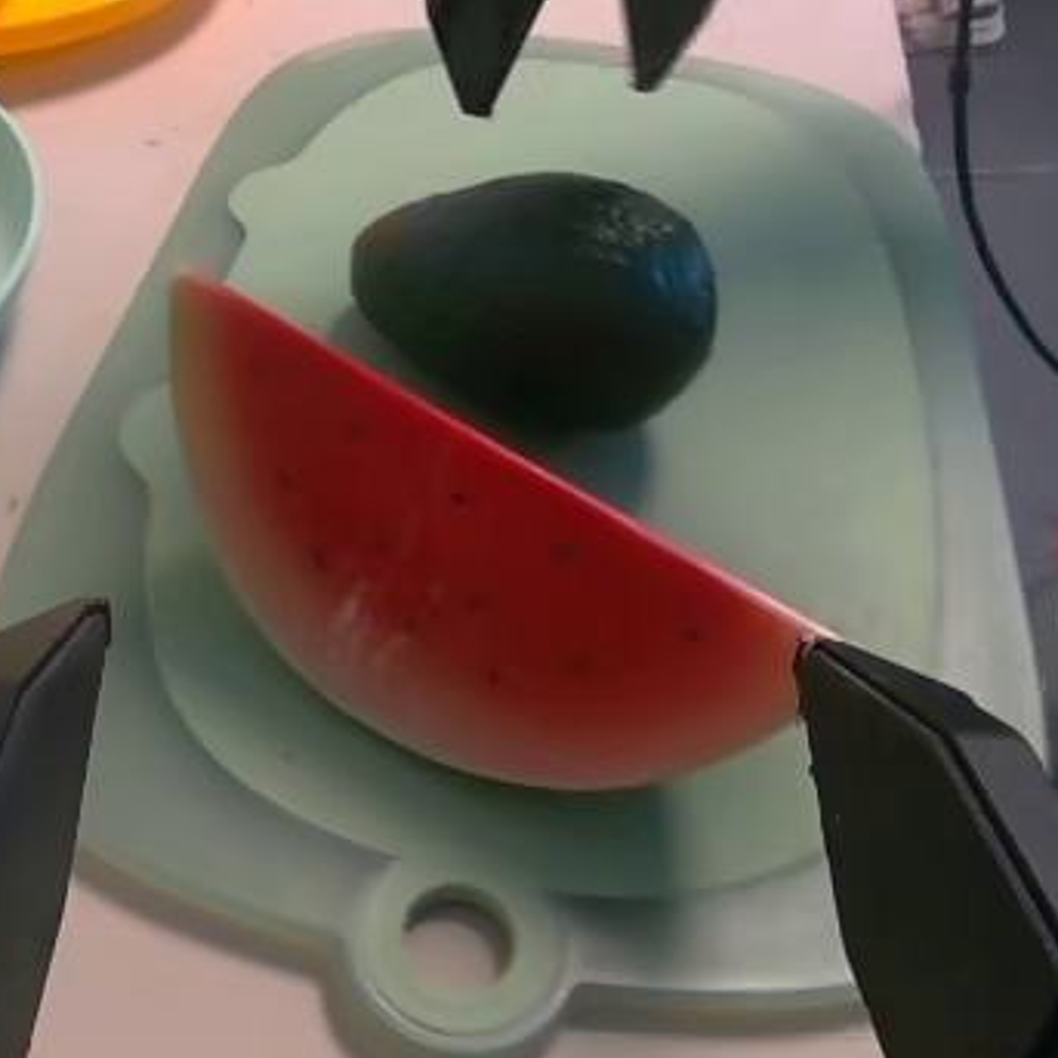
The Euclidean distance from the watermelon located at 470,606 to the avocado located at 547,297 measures 86 millimetres.
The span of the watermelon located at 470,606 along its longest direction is 107 millimetres.
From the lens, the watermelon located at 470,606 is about 196 millimetres away.
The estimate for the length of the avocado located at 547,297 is 81 millimetres.
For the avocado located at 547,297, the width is 55 millimetres.
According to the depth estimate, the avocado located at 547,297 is 250 millimetres from the camera.
